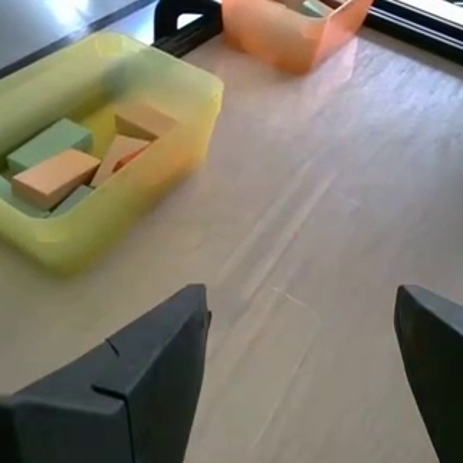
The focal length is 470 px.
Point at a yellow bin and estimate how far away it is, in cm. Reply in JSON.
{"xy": [107, 68], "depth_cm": 40.0}
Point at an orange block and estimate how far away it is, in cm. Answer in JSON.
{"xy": [46, 181], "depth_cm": 32.0}
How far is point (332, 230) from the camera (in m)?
0.366
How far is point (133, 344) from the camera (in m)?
0.075
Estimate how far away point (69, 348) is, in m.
0.277
